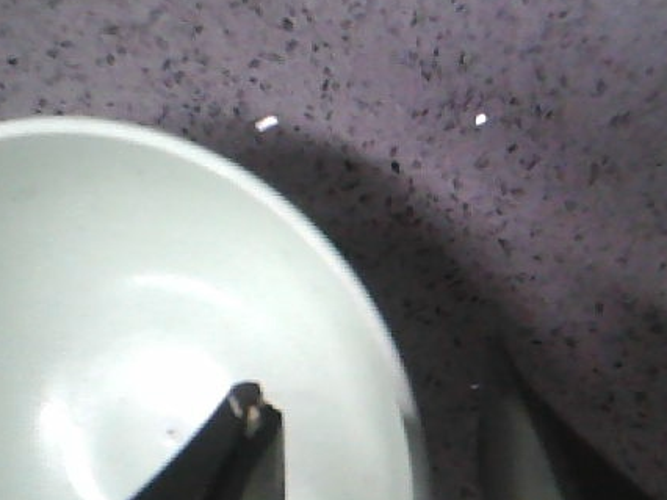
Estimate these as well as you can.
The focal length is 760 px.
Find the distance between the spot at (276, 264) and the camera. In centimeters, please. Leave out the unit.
15.9
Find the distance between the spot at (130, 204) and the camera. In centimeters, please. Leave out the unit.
16.3
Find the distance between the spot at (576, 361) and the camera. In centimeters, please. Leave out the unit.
16.7
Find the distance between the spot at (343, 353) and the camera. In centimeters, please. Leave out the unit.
15.5
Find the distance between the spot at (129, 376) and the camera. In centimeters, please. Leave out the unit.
18.6
